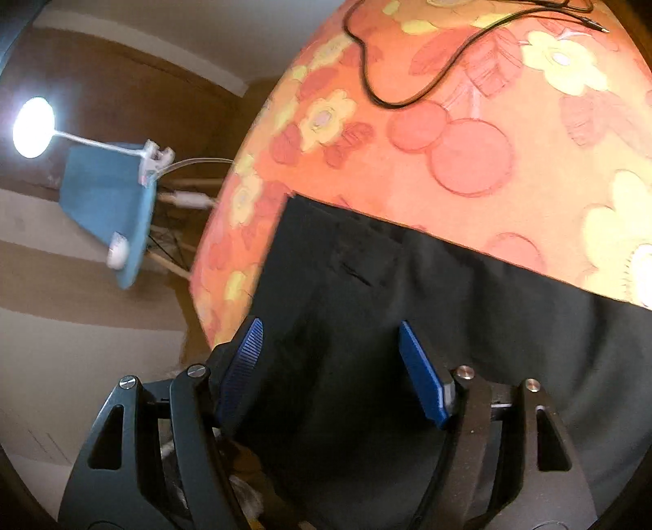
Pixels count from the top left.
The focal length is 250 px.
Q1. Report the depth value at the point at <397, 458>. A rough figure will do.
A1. 0.09 m

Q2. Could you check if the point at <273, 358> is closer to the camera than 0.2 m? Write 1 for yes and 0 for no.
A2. 1

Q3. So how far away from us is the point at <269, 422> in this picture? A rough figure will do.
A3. 0.15 m

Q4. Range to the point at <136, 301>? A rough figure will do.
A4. 1.04 m

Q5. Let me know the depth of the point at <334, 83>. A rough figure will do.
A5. 0.19 m

